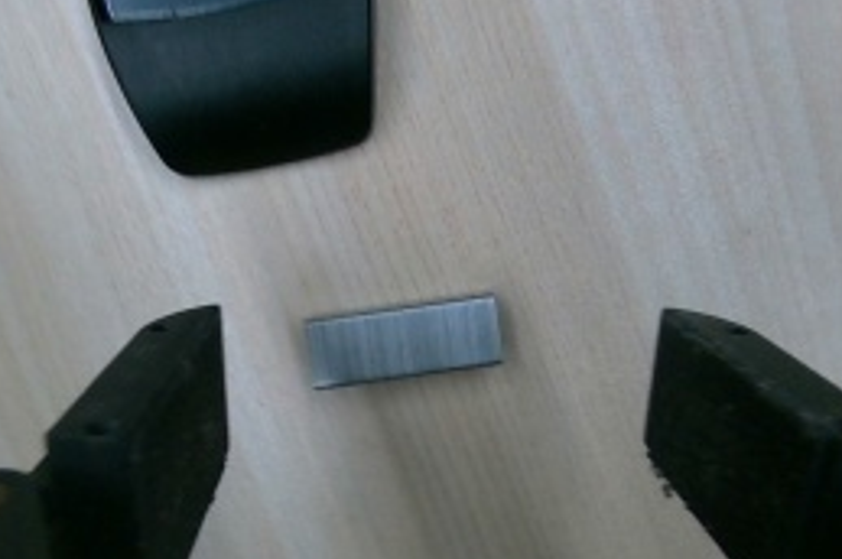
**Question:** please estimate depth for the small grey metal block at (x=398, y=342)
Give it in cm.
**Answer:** 12.6 centimetres, roughly.

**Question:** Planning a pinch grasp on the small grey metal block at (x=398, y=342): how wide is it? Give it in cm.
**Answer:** Close to 1.2 centimetres.

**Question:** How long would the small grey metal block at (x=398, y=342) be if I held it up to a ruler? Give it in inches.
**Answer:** Around 1.3 inches, longest side.

